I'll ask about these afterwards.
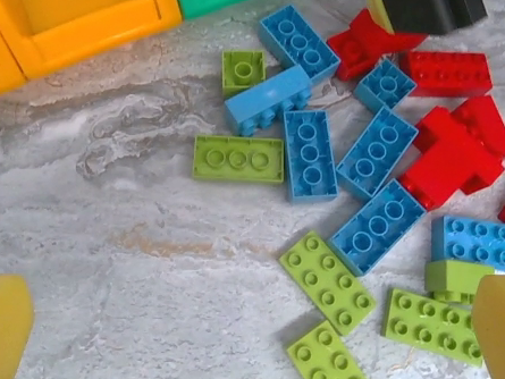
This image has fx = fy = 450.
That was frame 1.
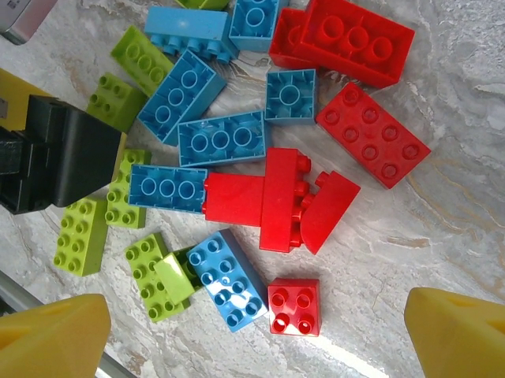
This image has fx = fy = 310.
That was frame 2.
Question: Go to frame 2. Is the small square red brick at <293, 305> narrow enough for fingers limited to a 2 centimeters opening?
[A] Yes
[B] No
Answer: [B]

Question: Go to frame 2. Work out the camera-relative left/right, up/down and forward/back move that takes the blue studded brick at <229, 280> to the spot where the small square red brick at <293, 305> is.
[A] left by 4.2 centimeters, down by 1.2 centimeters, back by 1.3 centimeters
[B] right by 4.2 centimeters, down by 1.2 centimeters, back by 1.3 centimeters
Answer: [B]

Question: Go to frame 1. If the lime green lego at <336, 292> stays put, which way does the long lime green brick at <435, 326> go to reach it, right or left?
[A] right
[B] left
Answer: [B]

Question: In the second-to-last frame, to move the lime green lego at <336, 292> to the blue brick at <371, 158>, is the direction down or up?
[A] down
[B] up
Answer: [B]

